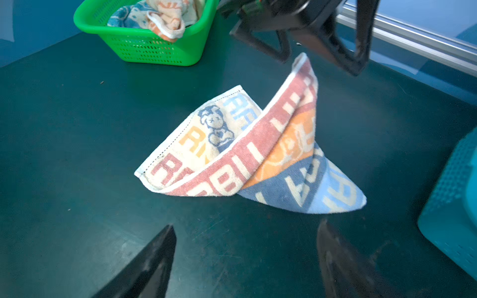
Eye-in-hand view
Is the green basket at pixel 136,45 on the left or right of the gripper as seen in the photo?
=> Left.
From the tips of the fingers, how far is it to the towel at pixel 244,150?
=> 5.9in.
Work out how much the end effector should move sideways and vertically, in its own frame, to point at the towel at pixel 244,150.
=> 0.4in right; 1.3in down.
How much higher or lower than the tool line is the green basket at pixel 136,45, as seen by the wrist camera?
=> 3.8in up.
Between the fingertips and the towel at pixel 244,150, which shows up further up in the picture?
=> The towel at pixel 244,150.
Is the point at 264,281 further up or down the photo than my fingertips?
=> Down.
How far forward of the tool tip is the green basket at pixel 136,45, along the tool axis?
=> 12.8in.
